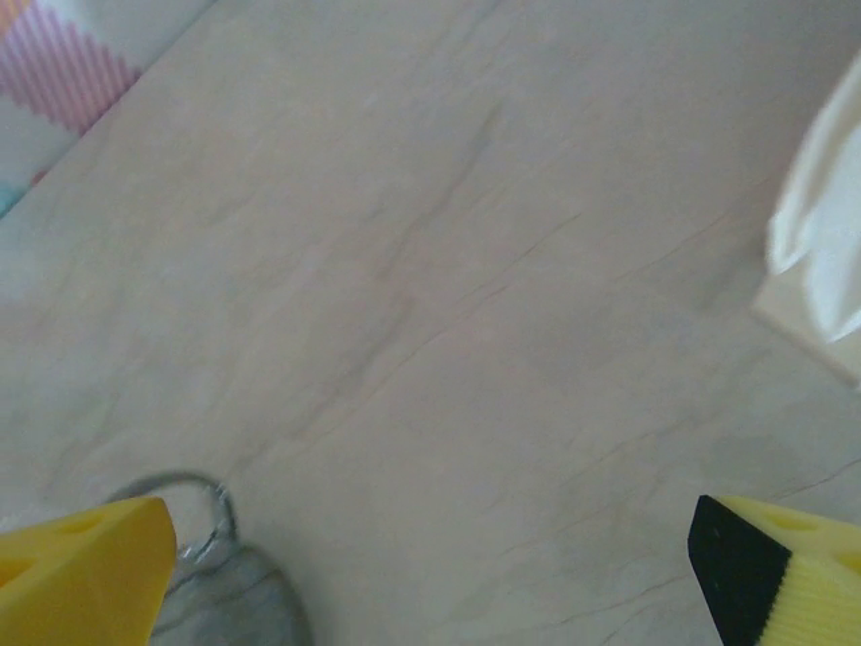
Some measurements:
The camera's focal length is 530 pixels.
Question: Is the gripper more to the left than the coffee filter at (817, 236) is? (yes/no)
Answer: Yes.

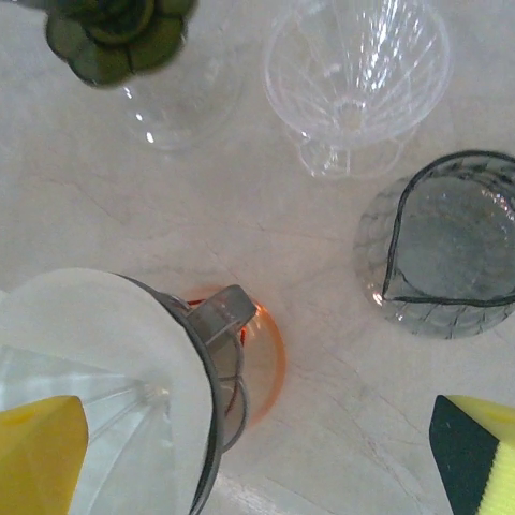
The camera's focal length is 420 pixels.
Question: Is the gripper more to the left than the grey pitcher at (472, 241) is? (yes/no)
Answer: Yes.

